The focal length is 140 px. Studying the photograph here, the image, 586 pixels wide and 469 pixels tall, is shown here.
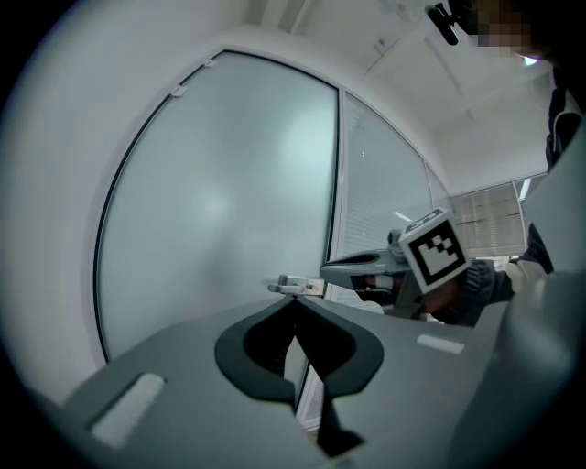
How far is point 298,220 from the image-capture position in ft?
1.62

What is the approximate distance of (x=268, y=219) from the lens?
18.05 inches

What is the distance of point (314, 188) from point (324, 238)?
201 millimetres

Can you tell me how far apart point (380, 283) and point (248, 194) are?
17.08 inches

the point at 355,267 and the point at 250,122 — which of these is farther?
the point at 250,122

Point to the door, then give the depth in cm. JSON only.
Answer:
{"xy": [221, 212], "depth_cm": 40.8}

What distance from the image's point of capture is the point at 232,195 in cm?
42.3

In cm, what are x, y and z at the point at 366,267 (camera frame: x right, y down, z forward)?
(10.0, 4.8, 17.4)

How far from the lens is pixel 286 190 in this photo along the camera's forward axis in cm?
48.7

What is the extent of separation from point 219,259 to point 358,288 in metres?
0.39

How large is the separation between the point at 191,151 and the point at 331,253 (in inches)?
24.74

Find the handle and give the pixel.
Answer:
(293, 289)

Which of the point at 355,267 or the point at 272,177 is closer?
the point at 355,267

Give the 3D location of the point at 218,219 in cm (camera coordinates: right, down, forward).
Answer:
(-23.8, -4.1, 40.3)

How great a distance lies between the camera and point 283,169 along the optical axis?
0.49m

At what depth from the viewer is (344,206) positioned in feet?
1.75

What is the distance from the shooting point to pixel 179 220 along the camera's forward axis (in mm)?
359

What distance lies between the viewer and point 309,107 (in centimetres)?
56.7

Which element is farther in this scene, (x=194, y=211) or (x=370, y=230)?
(x=370, y=230)
